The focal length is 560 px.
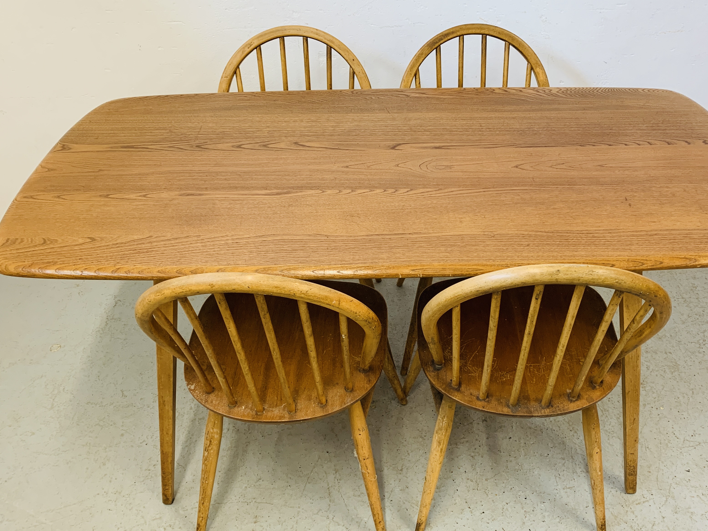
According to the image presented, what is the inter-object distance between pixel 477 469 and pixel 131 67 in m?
1.72

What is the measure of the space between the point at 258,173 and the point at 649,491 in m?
1.26

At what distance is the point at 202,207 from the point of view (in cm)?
118

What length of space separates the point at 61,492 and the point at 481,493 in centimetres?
109

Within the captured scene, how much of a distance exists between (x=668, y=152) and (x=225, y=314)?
105cm

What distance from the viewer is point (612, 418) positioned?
1.56m

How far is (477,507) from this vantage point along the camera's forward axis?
4.59 feet

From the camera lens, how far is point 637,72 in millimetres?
1917

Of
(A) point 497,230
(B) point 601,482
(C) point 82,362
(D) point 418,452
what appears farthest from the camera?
(C) point 82,362

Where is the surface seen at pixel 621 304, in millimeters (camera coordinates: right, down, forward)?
(704, 104, 1438)

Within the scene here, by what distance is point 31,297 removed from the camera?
6.88 feet

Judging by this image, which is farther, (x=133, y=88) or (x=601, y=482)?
(x=133, y=88)

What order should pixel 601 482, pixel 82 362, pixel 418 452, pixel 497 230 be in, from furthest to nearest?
pixel 82 362 → pixel 418 452 → pixel 601 482 → pixel 497 230

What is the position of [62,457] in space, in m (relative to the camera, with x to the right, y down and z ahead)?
(-0.80, 0.53, 1.59)

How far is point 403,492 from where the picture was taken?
144 cm

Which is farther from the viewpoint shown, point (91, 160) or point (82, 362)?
point (82, 362)

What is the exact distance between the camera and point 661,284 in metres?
2.04

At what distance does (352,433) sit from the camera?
1.38 m

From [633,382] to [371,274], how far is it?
2.49ft

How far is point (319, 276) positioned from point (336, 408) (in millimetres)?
303

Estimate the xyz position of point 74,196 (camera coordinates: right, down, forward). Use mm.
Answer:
(-593, -147, 1243)

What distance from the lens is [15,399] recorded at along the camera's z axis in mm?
1751

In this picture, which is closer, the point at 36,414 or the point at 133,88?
the point at 36,414
